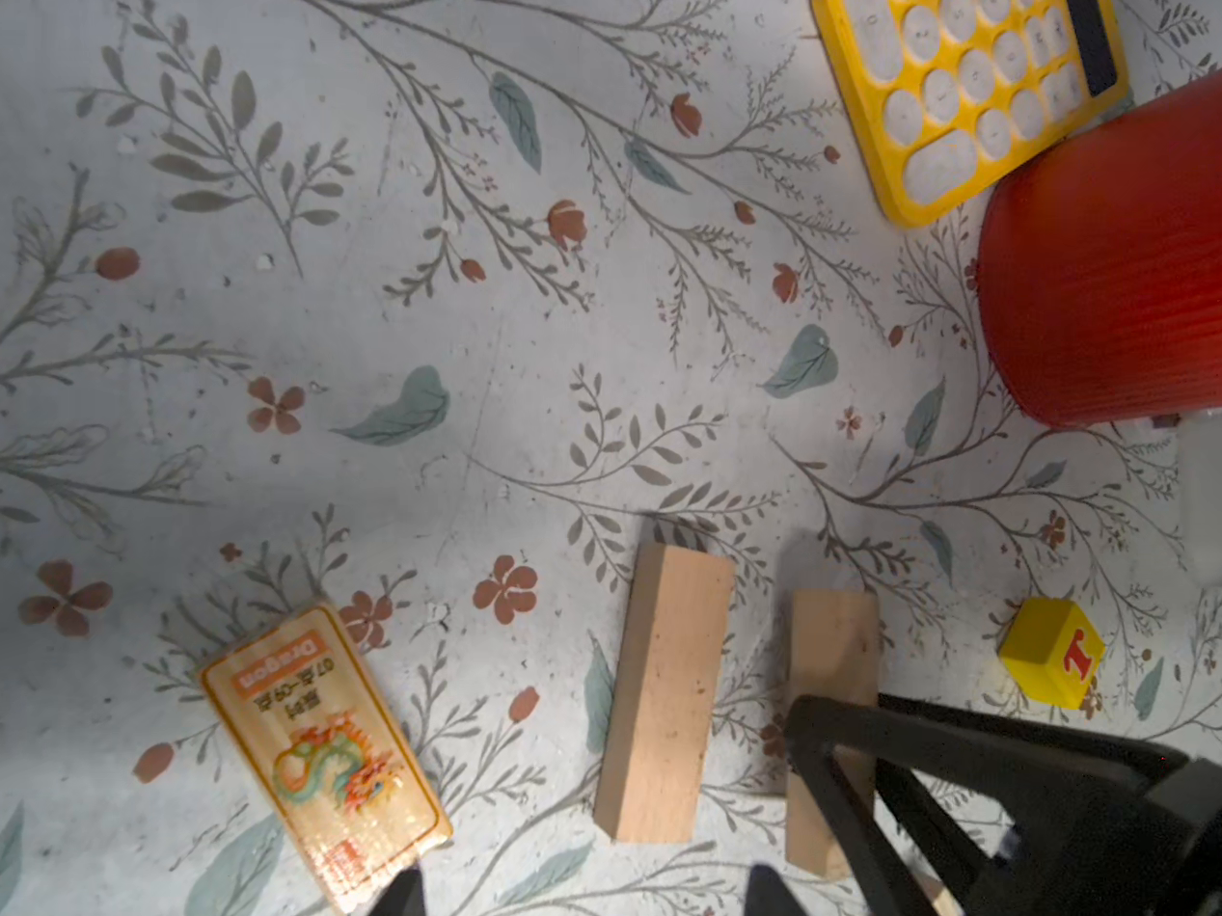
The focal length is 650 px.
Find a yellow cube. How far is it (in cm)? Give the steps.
Position in the image: (1055, 644)
Edge pixels: (1030, 698), (1075, 604)
Apparent span = √((1075 - 1030)² + (698 - 604)²) = 104 px
Real span ≈ 3.9 cm
Depth = focal length × real span / apparent span = 650 × 3.9 / 104 = 24.4 cm
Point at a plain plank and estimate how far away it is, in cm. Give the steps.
Position in the image: (682, 588)
Edge pixels: (615, 688), (713, 705)
Apparent span = √((713 - 615)² + (705 - 688)²) = 99 px
Real span ≈ 2.8 cm
Depth = focal length × real span / apparent span = 650 × 2.8 / 99 = 18.4 cm
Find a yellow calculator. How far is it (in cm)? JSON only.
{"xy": [971, 45], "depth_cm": 22.7}
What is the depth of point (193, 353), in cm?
14.0
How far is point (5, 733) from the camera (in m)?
0.127
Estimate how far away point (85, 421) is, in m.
0.132
